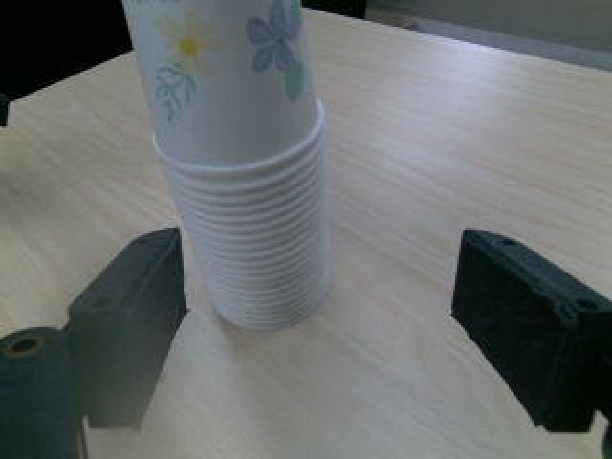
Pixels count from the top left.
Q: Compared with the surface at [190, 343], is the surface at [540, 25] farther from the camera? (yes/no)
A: yes
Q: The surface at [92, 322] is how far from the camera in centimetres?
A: Close to 6.4 cm.
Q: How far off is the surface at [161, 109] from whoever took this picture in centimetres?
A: I'd say 14.3 cm.
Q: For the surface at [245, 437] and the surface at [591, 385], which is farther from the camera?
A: That's the surface at [245, 437].
